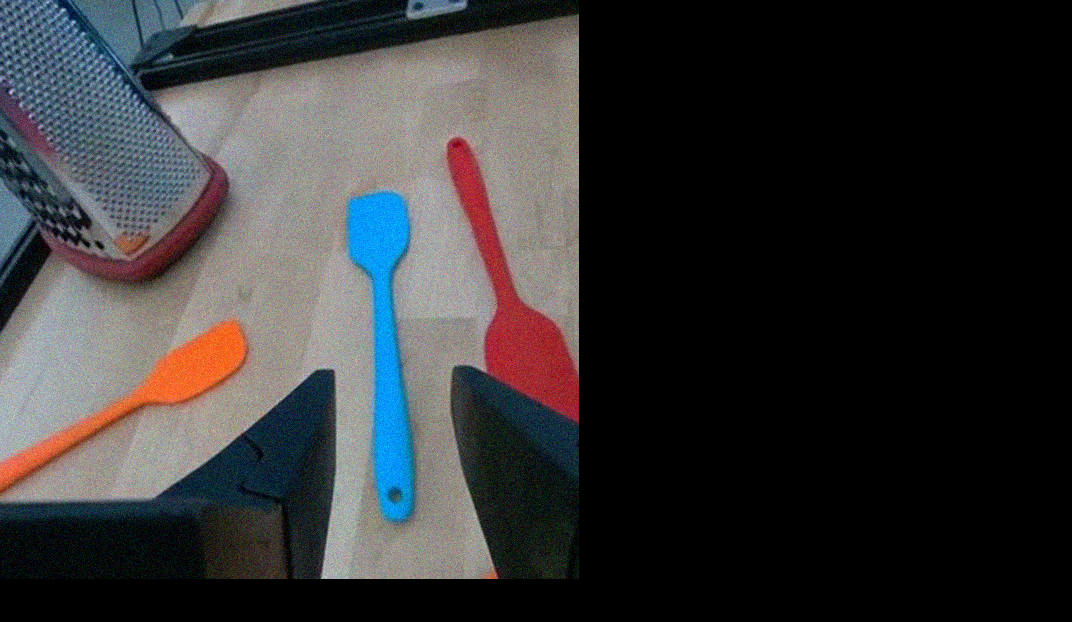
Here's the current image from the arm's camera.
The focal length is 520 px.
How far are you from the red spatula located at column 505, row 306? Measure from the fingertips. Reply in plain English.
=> Straight-line range from the fingertips to the red spatula located at column 505, row 306: 182mm.
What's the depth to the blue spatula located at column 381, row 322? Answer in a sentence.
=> The blue spatula located at column 381, row 322 appears at a camera distance of 289mm.
